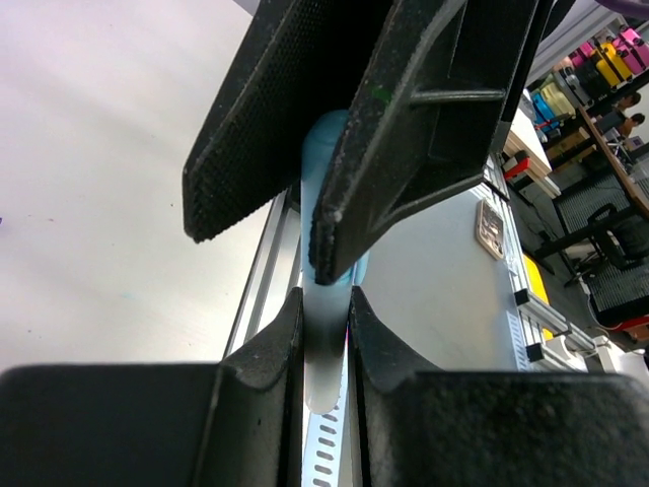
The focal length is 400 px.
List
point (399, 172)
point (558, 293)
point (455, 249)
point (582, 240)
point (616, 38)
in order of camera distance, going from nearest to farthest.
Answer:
point (399, 172) → point (455, 249) → point (558, 293) → point (582, 240) → point (616, 38)

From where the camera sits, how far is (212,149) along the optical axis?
0.207ft

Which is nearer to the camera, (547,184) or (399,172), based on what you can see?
(399,172)

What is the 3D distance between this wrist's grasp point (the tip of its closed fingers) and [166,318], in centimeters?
21.4

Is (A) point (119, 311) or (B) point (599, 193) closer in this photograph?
(A) point (119, 311)

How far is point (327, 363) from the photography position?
0.431 ft

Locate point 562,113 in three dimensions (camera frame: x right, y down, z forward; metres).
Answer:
(2.530, -1.443, 4.300)

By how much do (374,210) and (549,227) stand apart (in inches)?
186.65

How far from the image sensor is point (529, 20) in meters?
0.10

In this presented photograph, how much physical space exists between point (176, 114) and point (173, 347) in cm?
25.3

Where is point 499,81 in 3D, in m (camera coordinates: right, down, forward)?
(0.045, -0.044, 0.105)

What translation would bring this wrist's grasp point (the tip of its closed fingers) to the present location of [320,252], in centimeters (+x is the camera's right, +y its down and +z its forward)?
(0.0, -1.8, -8.8)

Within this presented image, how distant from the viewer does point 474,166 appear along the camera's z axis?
11.5 centimetres

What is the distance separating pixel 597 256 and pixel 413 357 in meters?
4.60

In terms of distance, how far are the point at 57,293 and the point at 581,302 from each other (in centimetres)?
437.2

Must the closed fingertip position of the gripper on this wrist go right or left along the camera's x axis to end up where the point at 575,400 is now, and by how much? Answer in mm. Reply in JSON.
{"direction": "right", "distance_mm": 22}

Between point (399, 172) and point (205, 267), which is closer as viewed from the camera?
point (399, 172)

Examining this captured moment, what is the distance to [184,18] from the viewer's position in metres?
0.51

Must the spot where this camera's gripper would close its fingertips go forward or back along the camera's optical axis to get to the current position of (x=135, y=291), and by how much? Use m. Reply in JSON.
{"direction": "forward", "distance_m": 0.159}

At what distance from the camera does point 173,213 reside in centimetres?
36.4

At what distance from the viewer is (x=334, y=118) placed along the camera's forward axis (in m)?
0.09

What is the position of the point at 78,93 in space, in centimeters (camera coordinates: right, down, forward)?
(-22.9, -13.8, 35.8)

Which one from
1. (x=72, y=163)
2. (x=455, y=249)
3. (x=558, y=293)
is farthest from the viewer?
(x=558, y=293)

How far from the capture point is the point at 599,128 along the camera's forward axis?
3574 mm

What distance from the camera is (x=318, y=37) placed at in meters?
0.08

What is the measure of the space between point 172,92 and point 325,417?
37.3cm
